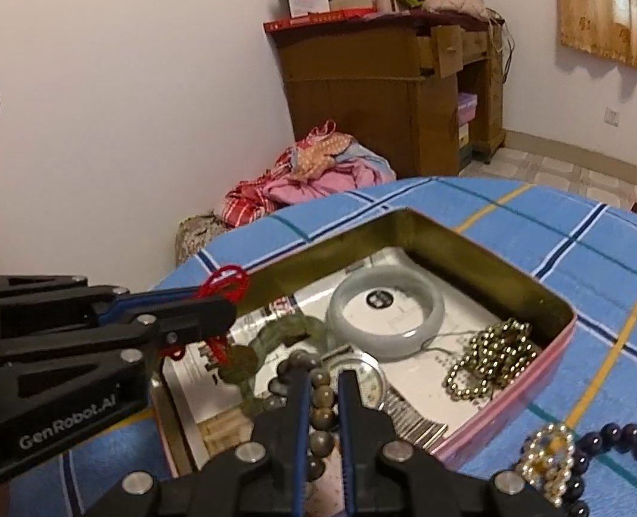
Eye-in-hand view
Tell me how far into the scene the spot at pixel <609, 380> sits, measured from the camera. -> 15.4 centimeters
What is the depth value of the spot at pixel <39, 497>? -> 13.2 centimeters
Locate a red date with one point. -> I'd need a view that shows the red date, and this one doesn't.
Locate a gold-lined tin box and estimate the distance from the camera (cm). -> <550, 300>, 16.4 centimeters
